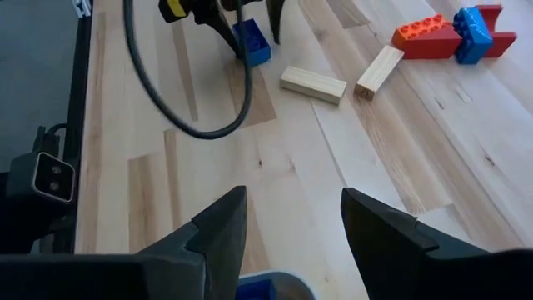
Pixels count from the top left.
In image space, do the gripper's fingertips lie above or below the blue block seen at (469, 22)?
Below
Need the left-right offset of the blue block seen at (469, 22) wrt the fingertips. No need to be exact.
Right by 9 inches
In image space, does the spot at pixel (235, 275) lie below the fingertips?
Yes
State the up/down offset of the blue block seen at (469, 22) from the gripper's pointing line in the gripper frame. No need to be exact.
Up by 3 inches
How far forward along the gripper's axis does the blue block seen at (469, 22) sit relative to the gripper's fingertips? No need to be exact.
10 inches
